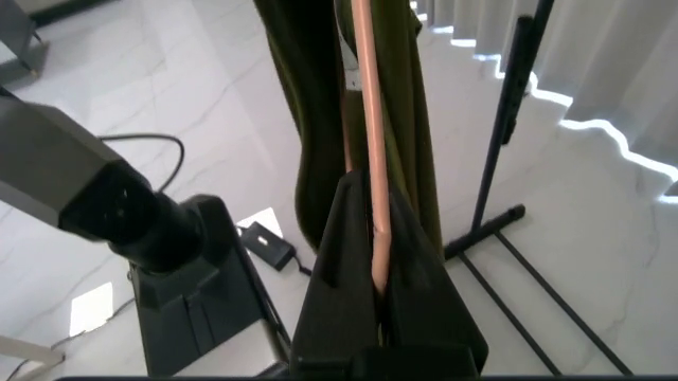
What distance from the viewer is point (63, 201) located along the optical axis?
29.1cm

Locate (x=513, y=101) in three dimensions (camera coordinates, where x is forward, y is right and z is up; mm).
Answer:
(668, 346, 175)

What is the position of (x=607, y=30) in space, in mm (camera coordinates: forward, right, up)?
(1072, 860, 508)

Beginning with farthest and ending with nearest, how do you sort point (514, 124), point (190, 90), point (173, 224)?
point (190, 90) > point (514, 124) > point (173, 224)

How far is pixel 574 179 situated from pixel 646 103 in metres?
0.319

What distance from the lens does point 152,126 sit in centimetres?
177.6

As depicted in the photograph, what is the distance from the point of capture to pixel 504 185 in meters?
1.224

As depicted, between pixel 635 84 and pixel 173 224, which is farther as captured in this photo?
pixel 635 84

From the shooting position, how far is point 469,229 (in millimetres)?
1153

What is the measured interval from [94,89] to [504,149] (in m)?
2.363

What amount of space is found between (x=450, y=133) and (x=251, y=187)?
84.6cm

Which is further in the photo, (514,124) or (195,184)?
(195,184)

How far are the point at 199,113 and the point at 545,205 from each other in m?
1.591

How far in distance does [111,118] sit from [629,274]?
7.865ft

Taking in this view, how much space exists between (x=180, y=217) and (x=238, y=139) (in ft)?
4.028

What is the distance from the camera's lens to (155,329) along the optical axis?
398mm

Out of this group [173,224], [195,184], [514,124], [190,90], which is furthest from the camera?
[190,90]

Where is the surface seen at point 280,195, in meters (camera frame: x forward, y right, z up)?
(1.358, -0.223, -0.020)

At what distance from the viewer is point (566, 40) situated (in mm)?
1249

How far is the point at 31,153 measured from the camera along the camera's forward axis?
28.6cm

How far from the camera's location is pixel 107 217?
1.089 ft

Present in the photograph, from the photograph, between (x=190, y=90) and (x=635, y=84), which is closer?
(x=635, y=84)

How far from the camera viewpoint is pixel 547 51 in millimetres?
1356
